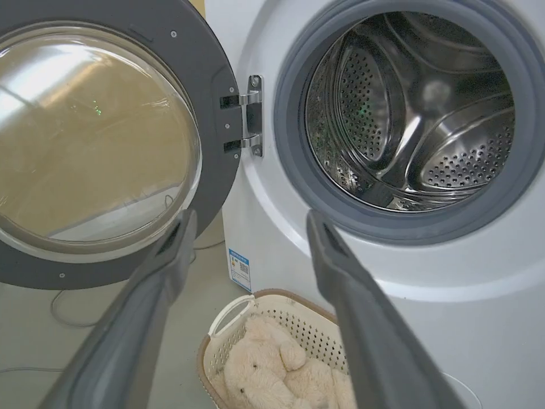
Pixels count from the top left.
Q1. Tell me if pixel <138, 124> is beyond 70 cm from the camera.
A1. no

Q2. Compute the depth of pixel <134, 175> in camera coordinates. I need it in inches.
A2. 14.6 in

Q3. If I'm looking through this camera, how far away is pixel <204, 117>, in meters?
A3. 0.419 m

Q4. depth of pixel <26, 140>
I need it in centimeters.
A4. 29.2 cm

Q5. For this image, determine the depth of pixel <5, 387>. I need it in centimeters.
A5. 50.5 cm

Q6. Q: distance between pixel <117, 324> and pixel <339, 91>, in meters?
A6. 0.819 m

